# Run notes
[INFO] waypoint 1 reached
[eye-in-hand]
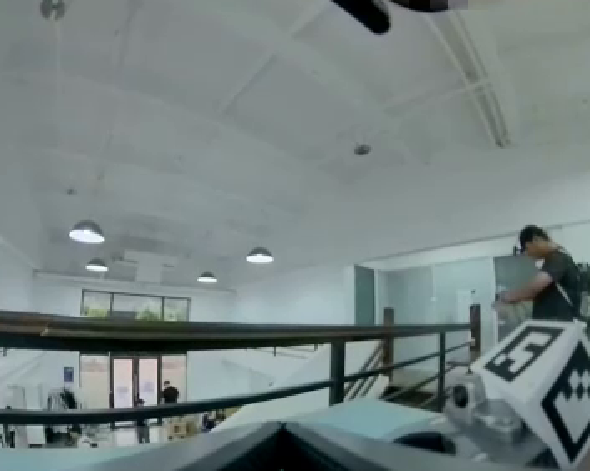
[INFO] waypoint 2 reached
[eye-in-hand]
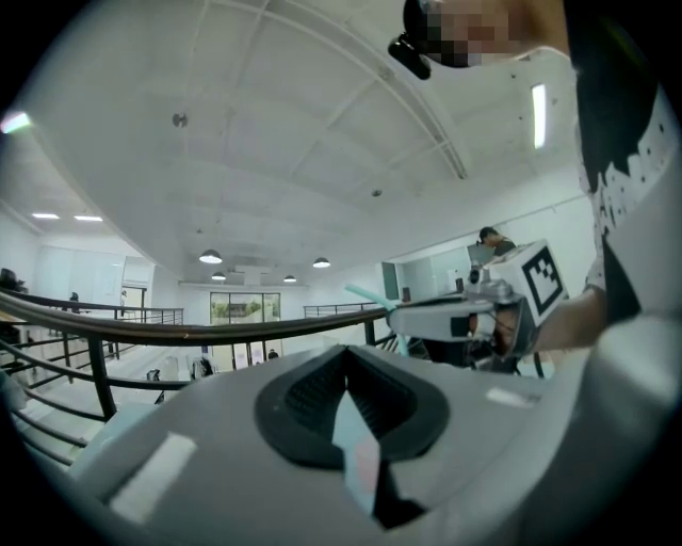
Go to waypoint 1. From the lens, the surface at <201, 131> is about 3.79 m away.
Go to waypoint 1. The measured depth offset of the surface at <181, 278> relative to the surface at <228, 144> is 2.70 m.
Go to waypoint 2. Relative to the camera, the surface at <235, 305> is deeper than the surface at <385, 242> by 1.37 m.
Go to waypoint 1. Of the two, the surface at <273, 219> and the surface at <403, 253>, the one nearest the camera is the surface at <403, 253>.
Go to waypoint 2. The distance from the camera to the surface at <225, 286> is 5.86 m.
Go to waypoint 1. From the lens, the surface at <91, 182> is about 4.28 m away.
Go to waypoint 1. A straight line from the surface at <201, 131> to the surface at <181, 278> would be 4.53 m long.
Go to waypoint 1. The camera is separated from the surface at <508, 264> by 4.66 m.
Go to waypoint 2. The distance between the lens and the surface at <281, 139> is 2.24 m.
